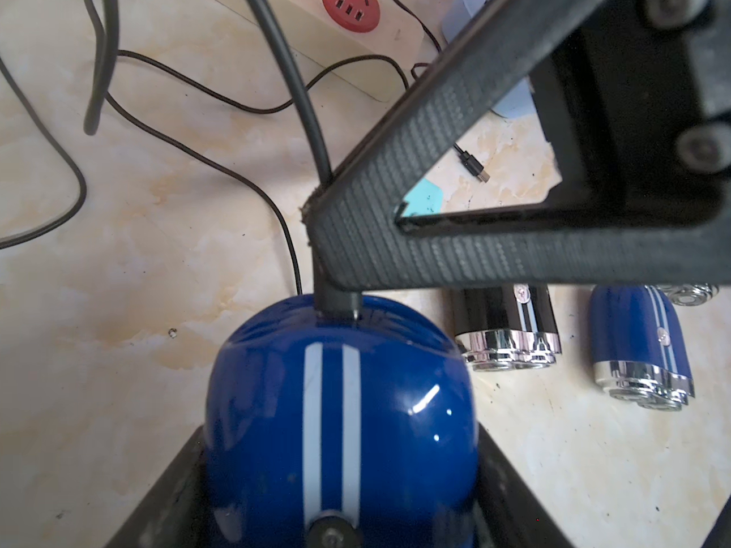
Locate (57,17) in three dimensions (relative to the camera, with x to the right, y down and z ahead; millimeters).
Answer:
(-155, -120, 166)

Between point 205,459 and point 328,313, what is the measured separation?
38mm

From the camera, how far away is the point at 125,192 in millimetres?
162

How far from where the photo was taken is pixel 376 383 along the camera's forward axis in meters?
0.07

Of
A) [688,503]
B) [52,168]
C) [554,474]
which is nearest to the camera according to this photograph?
[52,168]

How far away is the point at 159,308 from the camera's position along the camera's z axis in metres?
0.16

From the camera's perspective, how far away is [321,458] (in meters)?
0.07

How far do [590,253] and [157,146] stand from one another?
0.18 metres

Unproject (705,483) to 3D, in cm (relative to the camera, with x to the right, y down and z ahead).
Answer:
(21.6, 12.4, 27.8)

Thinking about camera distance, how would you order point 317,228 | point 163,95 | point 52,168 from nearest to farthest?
1. point 317,228
2. point 52,168
3. point 163,95

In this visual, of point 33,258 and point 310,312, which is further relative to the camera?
point 33,258

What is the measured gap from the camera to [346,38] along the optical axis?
0.21 m

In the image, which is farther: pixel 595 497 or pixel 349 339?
pixel 595 497

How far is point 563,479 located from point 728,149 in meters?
0.22

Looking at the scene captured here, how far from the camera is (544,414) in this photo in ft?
0.77

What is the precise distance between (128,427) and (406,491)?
0.12 m

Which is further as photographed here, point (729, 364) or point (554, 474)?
point (729, 364)

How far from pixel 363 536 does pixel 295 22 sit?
8.99 inches

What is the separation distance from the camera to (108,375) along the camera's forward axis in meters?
0.14

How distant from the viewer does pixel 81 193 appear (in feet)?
0.50

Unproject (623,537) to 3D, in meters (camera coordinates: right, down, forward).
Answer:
(0.140, 0.134, 0.237)

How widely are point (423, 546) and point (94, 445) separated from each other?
0.427 feet

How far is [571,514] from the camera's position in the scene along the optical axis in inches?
8.89
